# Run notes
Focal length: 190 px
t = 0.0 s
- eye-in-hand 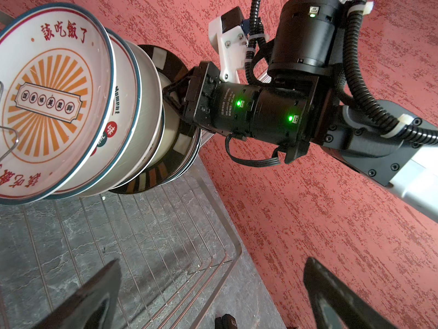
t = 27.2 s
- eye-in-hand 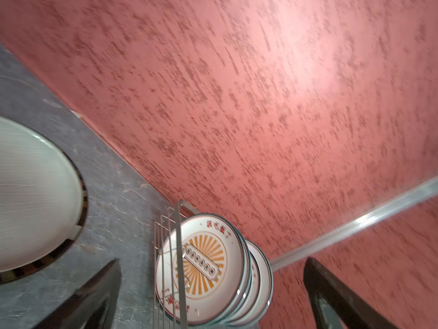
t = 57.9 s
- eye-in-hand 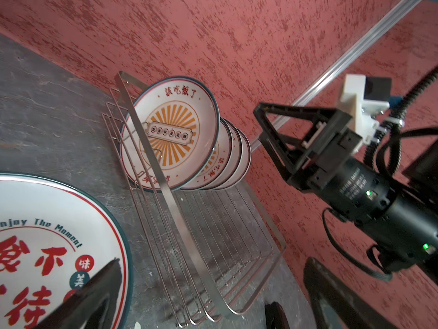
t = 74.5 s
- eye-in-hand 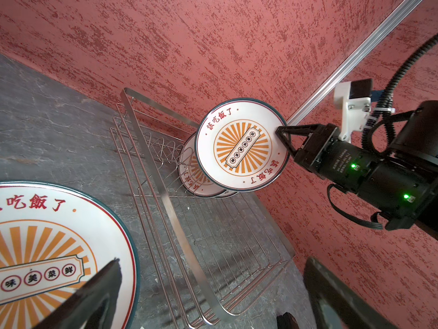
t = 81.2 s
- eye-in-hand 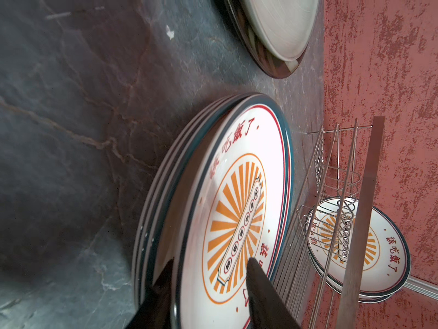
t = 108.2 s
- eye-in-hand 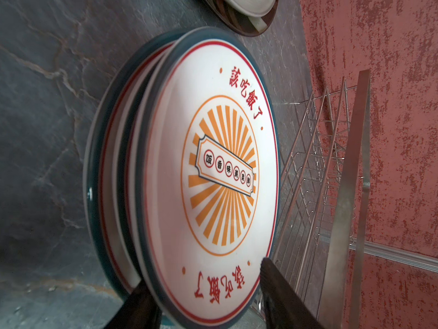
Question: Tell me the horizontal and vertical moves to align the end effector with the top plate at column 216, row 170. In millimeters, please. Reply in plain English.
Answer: 5 mm to the right and 22 mm up should do it.

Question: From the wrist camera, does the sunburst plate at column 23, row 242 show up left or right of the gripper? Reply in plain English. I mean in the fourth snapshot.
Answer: Confirmed: left.

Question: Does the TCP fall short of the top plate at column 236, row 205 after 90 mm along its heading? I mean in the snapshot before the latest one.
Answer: nope

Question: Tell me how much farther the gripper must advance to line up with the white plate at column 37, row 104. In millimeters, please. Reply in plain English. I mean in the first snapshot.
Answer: That'd be 152 mm.

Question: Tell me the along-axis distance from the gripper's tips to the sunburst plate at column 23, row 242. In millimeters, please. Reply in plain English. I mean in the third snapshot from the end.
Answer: The sunburst plate at column 23, row 242 is 74 mm ahead.

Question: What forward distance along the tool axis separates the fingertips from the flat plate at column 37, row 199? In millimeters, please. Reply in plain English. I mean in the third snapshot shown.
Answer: 104 mm more.

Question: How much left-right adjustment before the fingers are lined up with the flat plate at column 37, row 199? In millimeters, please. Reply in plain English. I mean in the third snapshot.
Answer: Around 189 mm to the left.

